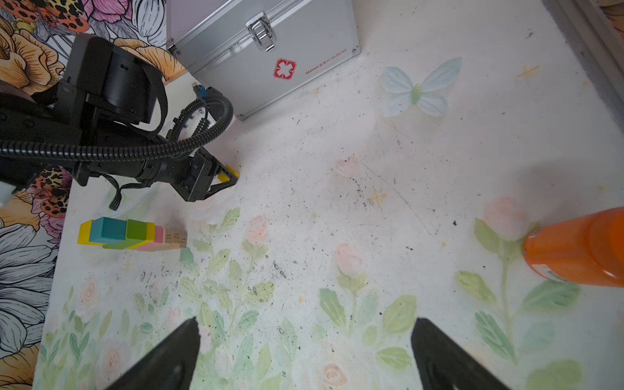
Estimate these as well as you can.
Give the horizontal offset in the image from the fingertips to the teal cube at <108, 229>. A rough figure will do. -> Maybe 29 centimetres left.
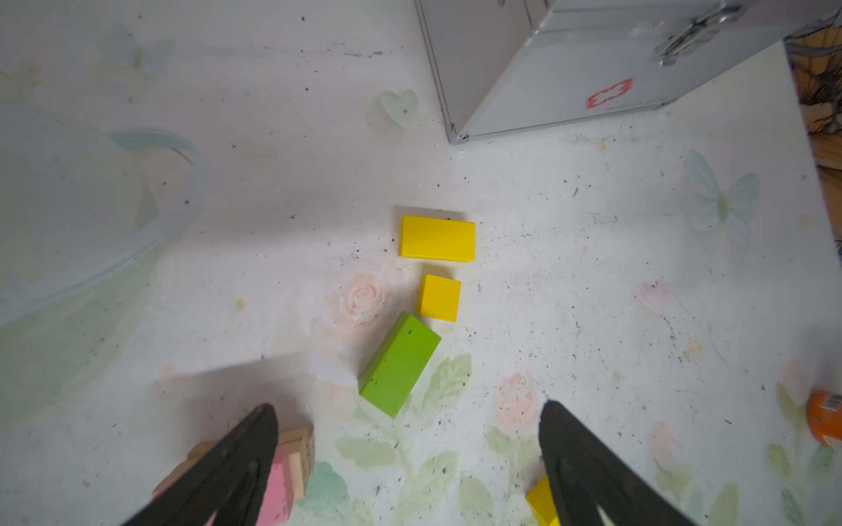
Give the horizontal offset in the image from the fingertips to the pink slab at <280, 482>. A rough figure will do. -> Maybe 7 centimetres left.
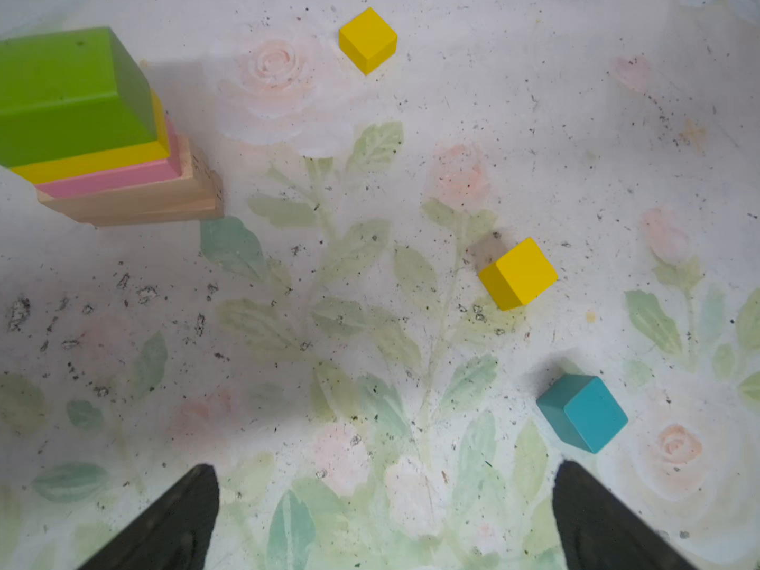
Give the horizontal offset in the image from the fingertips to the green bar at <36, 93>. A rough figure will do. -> Maybe 12 centimetres left.
